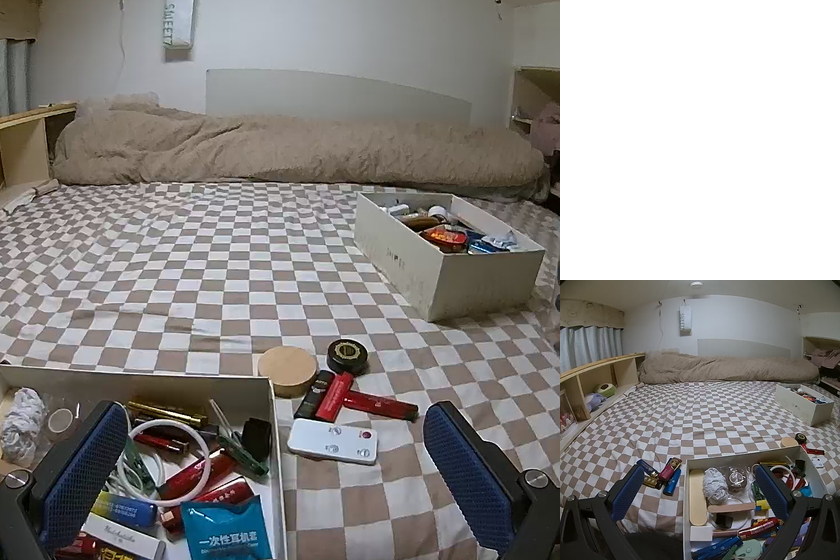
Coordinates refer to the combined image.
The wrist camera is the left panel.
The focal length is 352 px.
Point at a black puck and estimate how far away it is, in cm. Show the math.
Position in the image: (349, 356)
Edge pixels: (327, 354), (367, 359)
Span in pixels = √((367 - 327)² + (359 - 354)²) = 40 px
Real span ≈ 4.8 cm
Depth = focal length · real span / span in pixels = 352 · 4.8 / 40 = 42.2 cm
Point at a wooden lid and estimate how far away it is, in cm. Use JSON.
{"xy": [287, 370], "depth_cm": 37.7}
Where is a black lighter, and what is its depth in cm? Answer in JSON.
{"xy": [312, 396], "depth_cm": 35.4}
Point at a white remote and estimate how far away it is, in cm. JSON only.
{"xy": [332, 440], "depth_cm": 30.3}
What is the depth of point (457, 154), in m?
1.01
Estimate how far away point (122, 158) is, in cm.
103.3
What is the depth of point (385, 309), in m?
0.51
